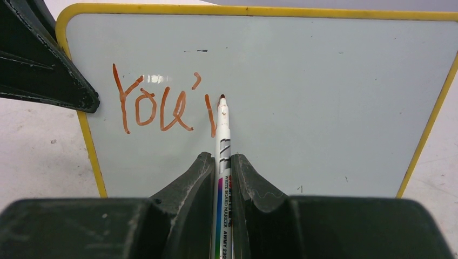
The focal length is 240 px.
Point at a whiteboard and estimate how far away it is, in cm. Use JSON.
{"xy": [329, 83], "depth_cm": 17.7}
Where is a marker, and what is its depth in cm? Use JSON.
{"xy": [221, 229], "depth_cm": 11.0}
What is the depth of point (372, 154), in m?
0.206
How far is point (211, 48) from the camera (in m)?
0.162
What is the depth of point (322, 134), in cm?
19.5
